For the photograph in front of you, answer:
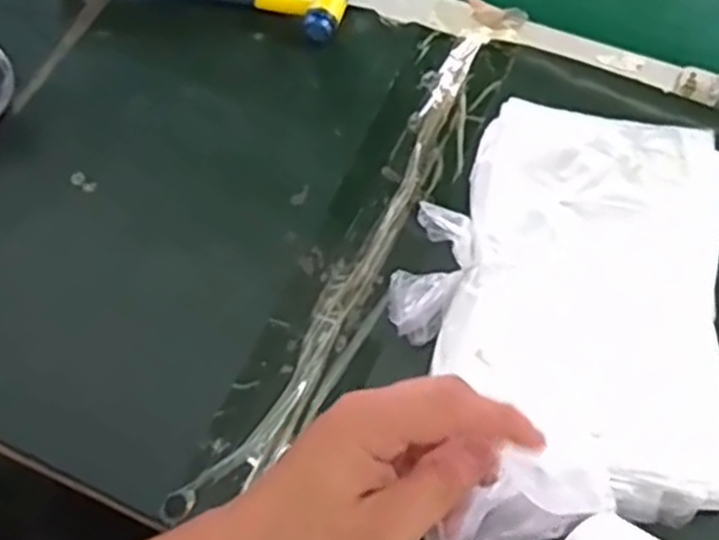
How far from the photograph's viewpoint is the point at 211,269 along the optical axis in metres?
0.547

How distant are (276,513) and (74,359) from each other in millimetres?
250

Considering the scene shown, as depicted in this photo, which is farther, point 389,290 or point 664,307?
point 389,290

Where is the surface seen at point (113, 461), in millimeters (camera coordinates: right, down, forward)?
(-144, 112, 482)

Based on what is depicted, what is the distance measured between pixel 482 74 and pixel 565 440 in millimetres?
300

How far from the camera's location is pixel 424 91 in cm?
59.0

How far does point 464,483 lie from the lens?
1.067ft

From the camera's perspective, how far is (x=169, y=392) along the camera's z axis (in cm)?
50.2

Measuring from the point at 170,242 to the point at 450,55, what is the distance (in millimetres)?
250

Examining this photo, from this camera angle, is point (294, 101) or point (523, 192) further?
point (294, 101)

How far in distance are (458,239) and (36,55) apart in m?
0.402

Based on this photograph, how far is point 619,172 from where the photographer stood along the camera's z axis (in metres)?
0.473

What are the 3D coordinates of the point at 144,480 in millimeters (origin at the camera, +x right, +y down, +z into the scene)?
(-124, 122, 474)

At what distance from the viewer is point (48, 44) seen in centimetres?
66.0

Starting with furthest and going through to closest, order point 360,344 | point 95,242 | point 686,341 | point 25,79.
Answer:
point 25,79
point 95,242
point 360,344
point 686,341

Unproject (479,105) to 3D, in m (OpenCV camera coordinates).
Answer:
(0.088, -0.120, 0.567)

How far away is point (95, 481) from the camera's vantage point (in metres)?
0.477

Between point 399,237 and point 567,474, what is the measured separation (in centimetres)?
21.1

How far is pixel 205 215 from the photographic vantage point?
567 mm

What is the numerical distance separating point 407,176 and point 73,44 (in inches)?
11.72

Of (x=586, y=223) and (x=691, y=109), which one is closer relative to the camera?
(x=586, y=223)

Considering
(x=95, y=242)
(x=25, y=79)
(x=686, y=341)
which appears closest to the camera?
(x=686, y=341)

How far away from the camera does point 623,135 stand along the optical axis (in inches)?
18.84
